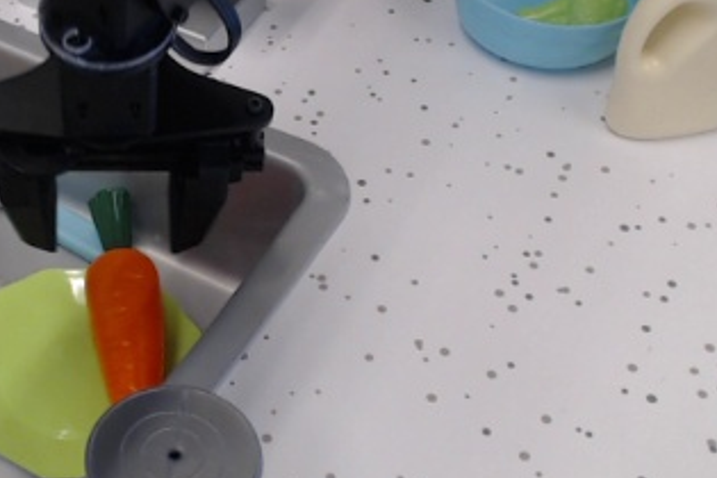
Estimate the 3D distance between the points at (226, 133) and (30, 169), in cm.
6.4
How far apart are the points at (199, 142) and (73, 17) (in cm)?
7.2
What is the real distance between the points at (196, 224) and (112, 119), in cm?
6.2
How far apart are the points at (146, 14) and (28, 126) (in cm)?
6.6
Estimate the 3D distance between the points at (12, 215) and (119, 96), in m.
0.07
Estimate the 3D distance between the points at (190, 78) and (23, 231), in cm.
8.0
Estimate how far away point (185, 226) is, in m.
0.47
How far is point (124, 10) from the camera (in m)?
0.37
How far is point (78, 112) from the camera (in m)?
0.42
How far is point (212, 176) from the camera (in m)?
0.44
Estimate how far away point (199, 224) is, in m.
0.47
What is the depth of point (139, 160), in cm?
45.0
